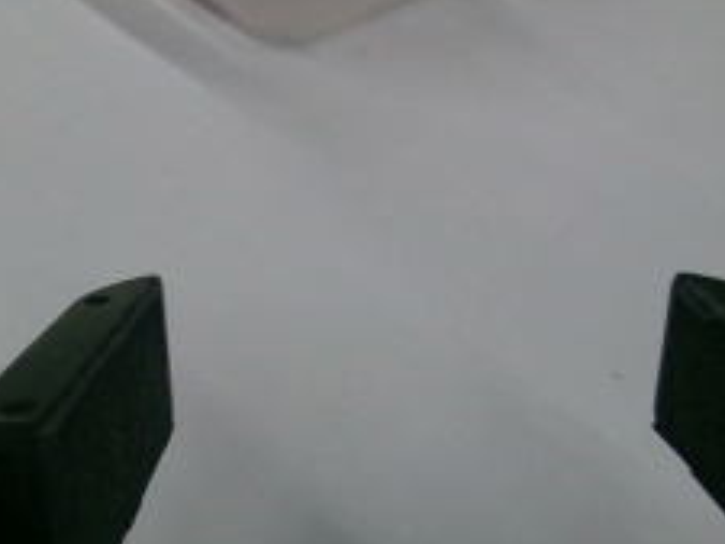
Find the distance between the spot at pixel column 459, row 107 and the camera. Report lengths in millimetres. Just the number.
247
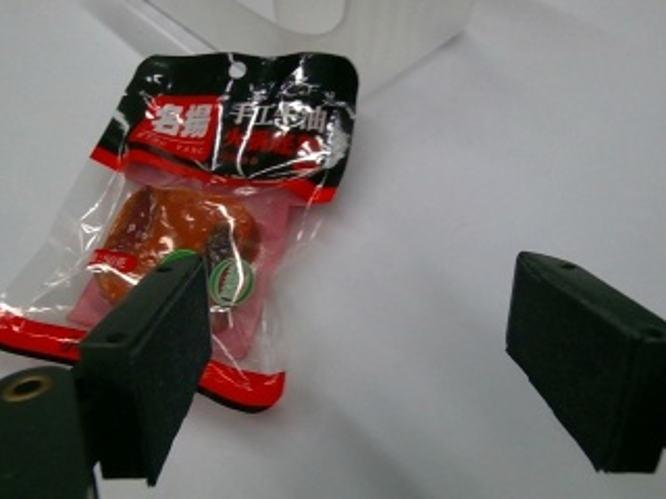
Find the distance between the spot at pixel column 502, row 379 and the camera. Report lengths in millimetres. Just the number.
171
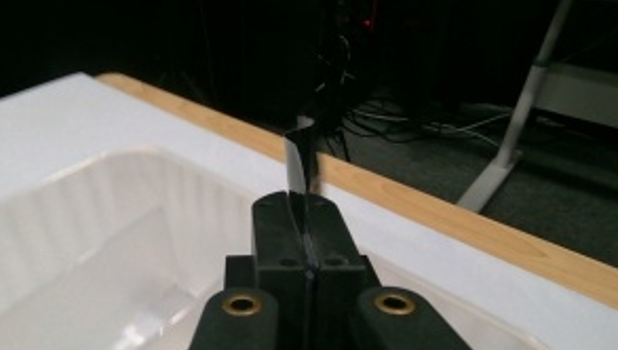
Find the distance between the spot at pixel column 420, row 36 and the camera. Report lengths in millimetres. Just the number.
1753
